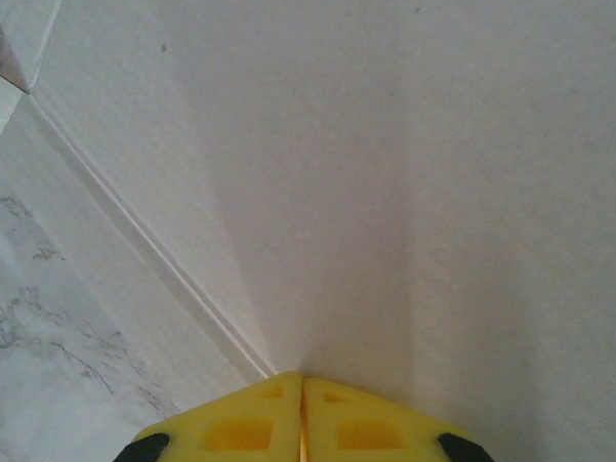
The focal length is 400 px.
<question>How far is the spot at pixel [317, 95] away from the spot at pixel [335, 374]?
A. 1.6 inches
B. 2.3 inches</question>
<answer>B.</answer>
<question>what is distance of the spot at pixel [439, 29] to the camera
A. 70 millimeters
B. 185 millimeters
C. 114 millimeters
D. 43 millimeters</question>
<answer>A.</answer>
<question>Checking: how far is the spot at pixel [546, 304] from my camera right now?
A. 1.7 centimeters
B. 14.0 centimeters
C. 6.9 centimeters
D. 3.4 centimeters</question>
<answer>C.</answer>
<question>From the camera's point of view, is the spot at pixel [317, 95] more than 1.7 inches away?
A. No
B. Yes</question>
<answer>B.</answer>
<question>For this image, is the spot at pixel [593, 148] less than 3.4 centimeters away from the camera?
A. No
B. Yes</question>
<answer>A.</answer>
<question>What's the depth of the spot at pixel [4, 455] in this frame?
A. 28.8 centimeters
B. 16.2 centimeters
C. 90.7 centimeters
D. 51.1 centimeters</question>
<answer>B.</answer>
